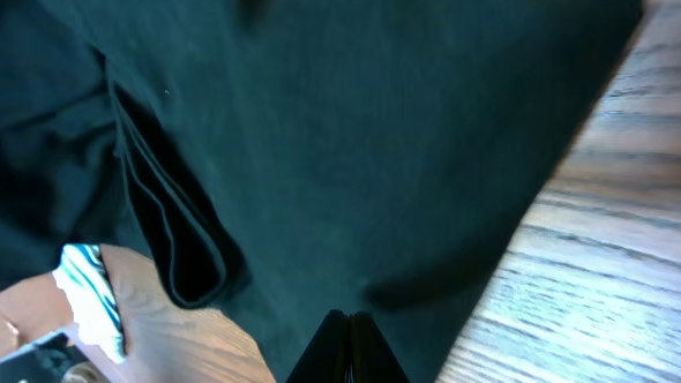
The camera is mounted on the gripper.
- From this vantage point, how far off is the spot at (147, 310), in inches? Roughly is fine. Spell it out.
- fourteen inches
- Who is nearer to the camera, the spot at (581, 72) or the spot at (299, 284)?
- the spot at (581, 72)
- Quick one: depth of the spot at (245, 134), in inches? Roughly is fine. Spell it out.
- seven inches
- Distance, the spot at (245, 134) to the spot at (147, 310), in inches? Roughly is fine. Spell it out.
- eleven inches
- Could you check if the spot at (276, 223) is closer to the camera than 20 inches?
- yep
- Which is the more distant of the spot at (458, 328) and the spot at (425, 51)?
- the spot at (458, 328)
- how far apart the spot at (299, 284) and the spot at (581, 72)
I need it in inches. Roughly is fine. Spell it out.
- six inches
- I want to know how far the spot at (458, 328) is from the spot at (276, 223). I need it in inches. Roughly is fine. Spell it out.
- four inches
